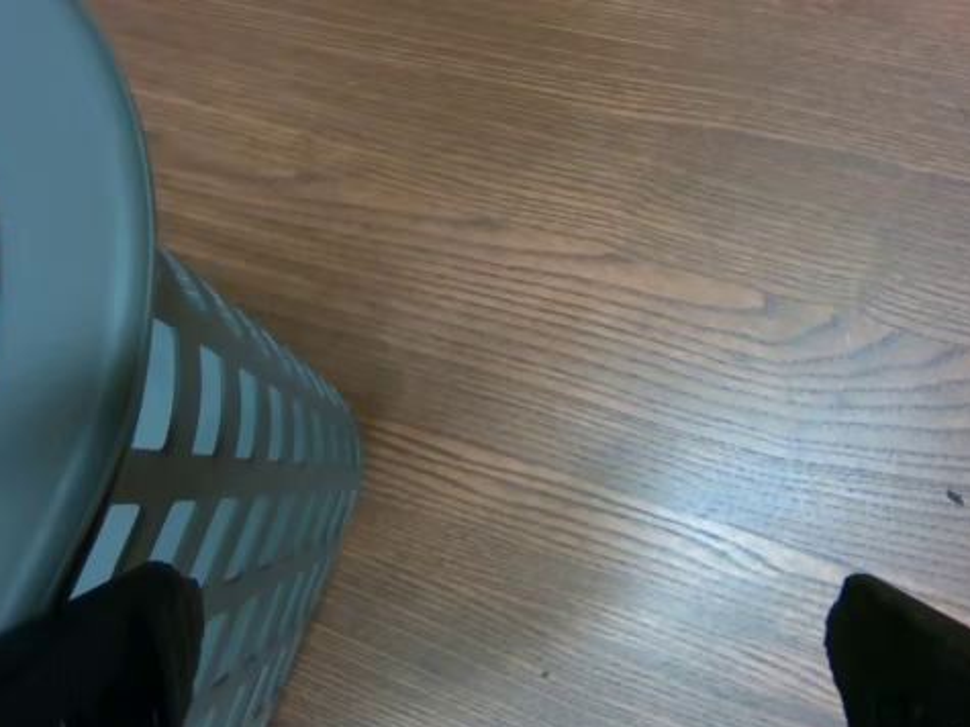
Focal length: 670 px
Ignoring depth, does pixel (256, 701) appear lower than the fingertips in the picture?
Yes.
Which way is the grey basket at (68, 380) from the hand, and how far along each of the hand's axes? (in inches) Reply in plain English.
Roughly 2.1 inches to the left, 1.4 inches up and 0.0 inches back.
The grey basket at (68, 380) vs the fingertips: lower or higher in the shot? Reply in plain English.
In the shot, the grey basket at (68, 380) appears higher than the fingertips.
